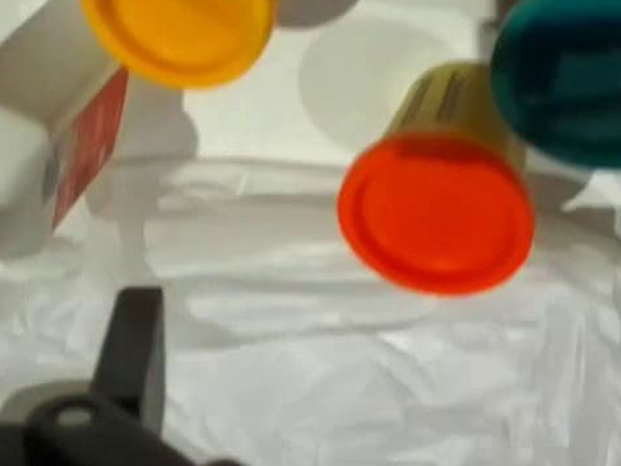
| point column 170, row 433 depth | 45 centimetres |
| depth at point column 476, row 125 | 25 centimetres |
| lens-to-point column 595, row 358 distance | 30 centimetres |
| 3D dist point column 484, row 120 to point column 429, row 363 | 14 centimetres |
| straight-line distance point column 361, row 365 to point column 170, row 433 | 12 centimetres |
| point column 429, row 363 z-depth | 36 centimetres |
